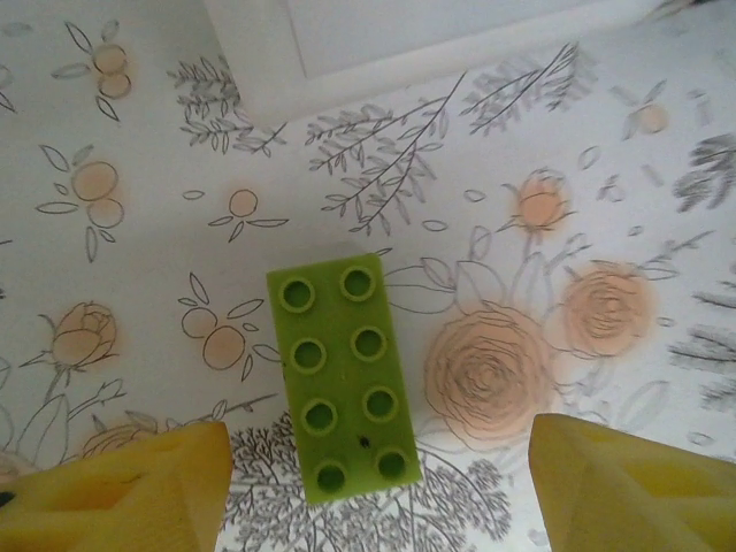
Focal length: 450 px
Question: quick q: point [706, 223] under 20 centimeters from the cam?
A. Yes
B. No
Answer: A. Yes

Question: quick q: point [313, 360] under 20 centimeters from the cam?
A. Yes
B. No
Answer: A. Yes

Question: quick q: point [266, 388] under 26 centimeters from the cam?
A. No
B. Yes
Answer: B. Yes

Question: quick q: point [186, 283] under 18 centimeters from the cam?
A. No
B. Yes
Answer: B. Yes

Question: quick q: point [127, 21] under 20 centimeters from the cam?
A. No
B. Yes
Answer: B. Yes

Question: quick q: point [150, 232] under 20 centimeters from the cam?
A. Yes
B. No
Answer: A. Yes

